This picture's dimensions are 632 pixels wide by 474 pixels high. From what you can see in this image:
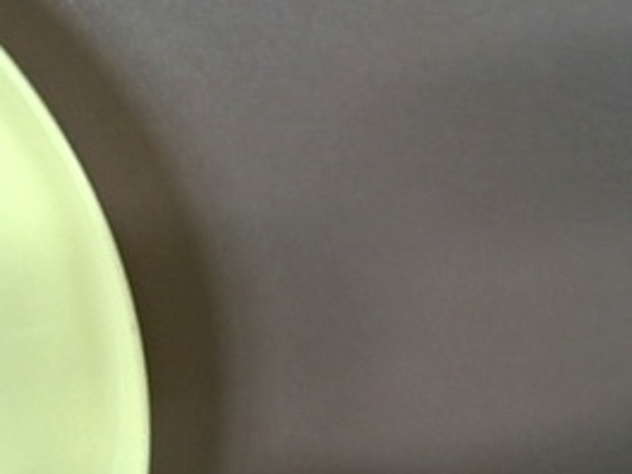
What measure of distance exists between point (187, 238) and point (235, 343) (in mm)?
21

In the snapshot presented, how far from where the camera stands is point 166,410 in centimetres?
16.9

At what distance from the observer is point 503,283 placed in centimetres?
15.7

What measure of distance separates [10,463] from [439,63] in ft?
0.347

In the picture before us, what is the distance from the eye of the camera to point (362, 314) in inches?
6.33

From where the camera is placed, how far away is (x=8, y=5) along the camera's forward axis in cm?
15.7

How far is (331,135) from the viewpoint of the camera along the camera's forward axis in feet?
0.510

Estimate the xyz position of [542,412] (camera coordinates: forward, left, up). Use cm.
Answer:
(16.1, -3.9, -3.0)

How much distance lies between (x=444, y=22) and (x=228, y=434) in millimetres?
81

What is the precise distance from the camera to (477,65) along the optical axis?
0.494ft

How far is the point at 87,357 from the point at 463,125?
2.96 inches

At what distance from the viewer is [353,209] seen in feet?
0.517

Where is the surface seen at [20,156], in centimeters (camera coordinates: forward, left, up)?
(15.4, 5.0, 1.3)

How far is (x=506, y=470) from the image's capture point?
16.4 cm

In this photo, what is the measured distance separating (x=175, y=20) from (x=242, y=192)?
3.1 cm

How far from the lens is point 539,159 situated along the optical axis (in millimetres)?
152

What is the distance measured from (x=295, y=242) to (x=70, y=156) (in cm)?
4.1

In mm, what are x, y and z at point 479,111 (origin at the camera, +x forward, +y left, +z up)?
(152, -26, 20)
